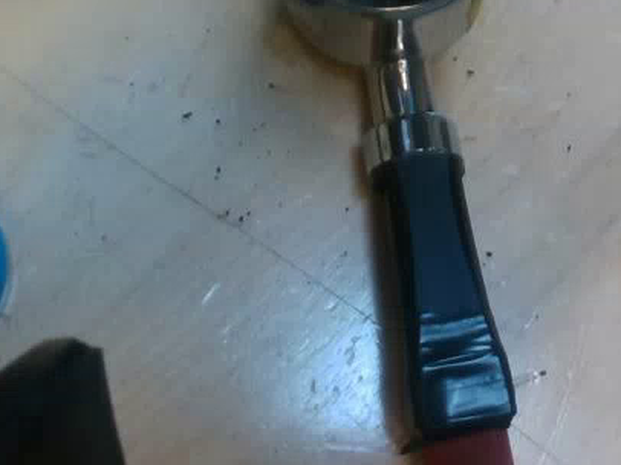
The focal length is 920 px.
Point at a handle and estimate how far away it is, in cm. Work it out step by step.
Location: (458, 372)
Opposite edges: (419, 153), (468, 429)
Size in the image = sqrt((468 - 419)^2 + (429 - 153)^2) = 280 px
True size: about 7.1 cm
Depth = focal length * true size / size in the image = 920 * 7.1 / 280 = 23.3 cm
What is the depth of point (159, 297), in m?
0.242
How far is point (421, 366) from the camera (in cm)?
23.2
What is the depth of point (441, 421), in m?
0.227
